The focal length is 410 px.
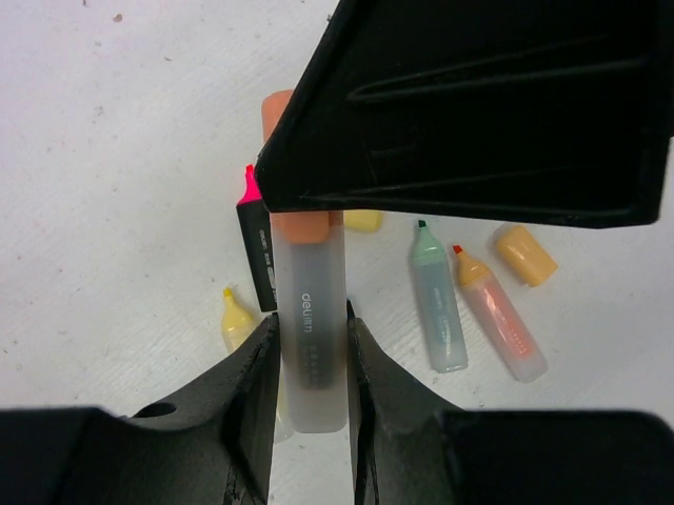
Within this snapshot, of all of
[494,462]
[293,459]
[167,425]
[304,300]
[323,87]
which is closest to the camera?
[494,462]

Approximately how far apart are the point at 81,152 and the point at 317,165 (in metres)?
0.26

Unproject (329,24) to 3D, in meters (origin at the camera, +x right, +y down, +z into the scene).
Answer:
(-0.003, -0.044, 0.077)

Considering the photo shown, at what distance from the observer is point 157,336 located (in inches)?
10.63

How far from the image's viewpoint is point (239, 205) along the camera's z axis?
269mm

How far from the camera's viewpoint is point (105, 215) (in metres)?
0.28

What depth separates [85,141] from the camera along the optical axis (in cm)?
28.0

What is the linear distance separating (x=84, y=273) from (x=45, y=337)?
48 mm

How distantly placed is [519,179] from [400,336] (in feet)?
0.71

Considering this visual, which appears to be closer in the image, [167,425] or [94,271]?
[167,425]

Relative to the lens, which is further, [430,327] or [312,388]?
[430,327]

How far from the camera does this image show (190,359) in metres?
0.27

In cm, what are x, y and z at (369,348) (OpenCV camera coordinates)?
(0.7, 2.5, 11.0)

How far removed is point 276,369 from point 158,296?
0.18 meters

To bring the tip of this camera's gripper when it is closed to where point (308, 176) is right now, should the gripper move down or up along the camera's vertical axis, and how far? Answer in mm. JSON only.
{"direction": "up", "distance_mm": 43}

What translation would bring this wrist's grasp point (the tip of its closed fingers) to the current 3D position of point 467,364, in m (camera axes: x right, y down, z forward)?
(0.090, 0.048, 0.123)

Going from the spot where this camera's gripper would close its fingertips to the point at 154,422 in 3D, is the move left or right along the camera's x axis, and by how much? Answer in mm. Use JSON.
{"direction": "left", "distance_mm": 21}

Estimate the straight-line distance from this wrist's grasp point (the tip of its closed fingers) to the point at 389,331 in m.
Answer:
0.14

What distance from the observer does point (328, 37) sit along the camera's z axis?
7.8 cm

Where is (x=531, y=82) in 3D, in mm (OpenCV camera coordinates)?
(31, -29, 67)

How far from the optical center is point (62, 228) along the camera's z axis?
0.896ft

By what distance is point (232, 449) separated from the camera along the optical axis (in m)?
0.07

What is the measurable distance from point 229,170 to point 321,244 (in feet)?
0.60

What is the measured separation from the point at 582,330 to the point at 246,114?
0.28 metres

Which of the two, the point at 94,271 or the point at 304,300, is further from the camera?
the point at 94,271

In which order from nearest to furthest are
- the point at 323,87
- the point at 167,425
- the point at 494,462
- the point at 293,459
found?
the point at 494,462
the point at 167,425
the point at 323,87
the point at 293,459

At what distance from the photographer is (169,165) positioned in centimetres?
28.2
